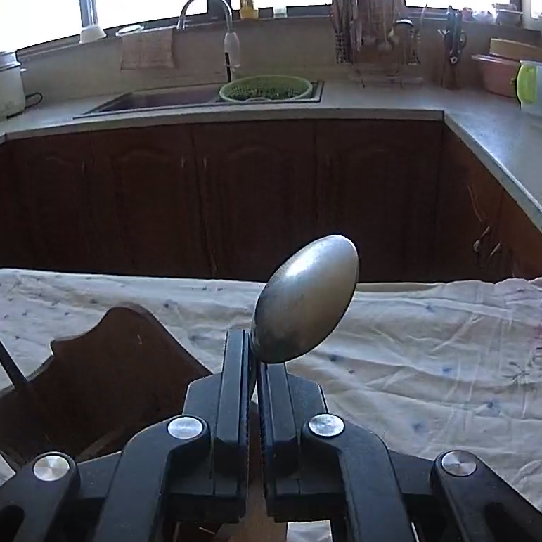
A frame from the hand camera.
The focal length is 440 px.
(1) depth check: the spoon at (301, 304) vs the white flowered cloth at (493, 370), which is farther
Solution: white flowered cloth
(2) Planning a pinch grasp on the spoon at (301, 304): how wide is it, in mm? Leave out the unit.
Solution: 20
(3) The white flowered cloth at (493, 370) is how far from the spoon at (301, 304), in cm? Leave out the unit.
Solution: 33.7
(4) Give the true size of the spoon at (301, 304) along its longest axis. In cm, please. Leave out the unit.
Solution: 3.8
